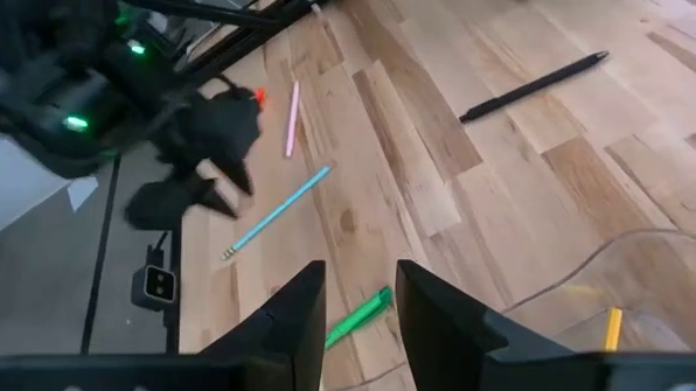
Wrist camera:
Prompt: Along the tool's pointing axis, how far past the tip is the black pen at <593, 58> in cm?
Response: 29.7 cm

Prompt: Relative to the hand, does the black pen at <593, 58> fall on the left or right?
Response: right

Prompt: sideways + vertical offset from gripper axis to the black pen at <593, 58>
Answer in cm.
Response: right by 24.5 cm, up by 6.6 cm

